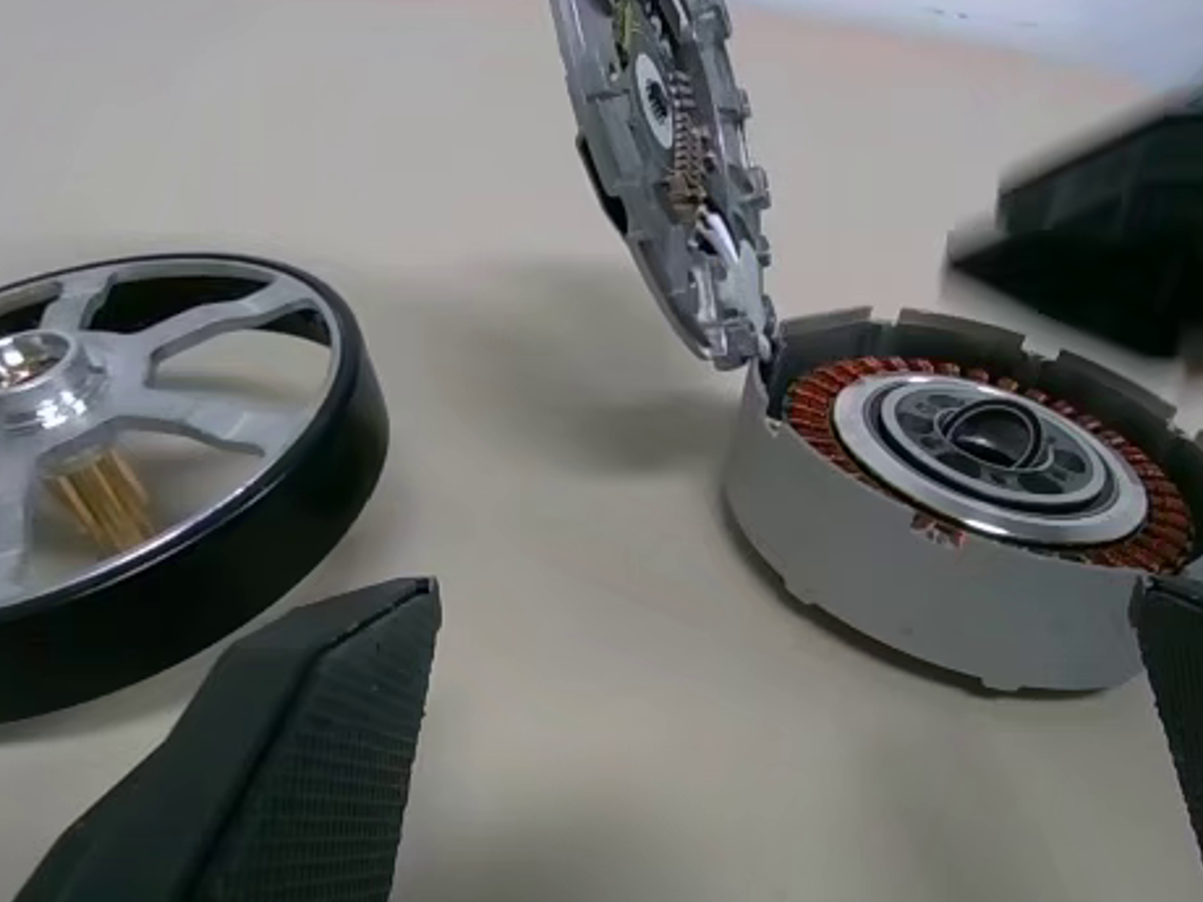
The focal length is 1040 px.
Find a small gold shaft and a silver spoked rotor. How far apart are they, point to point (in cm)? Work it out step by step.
Small gold shaft: pixel (103, 490), depth ~ 14.5 cm
Silver spoked rotor: pixel (997, 464), depth ~ 18.3 cm
Offset in the image plane ~ 13.7 cm
Depth offset = 18.3 - 14.5 = 3.8 cm
Total distance = sqrt(offset in the image plane**2 + depth offset**2) = sqrt(13.7**2 + 3.8**2) = 14.2 cm
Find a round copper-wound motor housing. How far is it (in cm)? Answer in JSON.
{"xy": [1013, 615], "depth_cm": 16.2}
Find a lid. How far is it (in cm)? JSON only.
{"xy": [660, 103], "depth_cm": 17.0}
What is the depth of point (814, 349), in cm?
20.4
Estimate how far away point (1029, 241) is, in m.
0.157
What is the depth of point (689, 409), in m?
0.229
